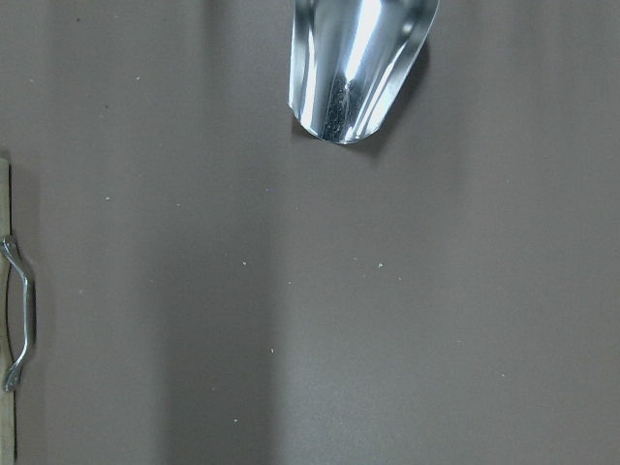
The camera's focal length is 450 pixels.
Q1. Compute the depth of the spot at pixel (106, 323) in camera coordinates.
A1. 34.8 cm

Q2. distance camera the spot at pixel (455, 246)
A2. 33.6 cm

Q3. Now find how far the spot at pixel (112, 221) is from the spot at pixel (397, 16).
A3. 25.9 cm

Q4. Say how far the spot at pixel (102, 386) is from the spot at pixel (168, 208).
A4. 14.7 cm

